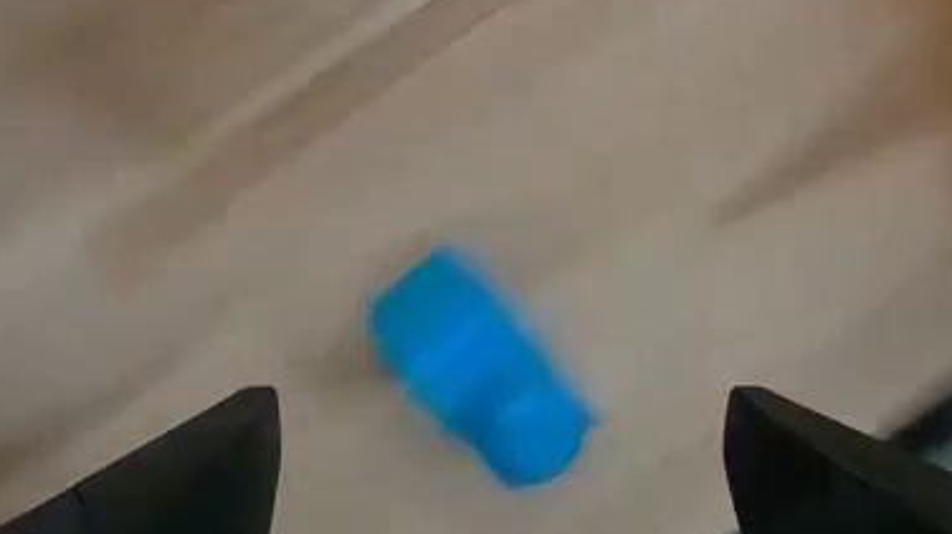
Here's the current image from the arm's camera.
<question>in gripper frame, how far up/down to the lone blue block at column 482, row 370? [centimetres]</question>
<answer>3.7 centimetres down</answer>
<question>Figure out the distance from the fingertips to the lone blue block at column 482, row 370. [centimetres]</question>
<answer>10.1 centimetres</answer>
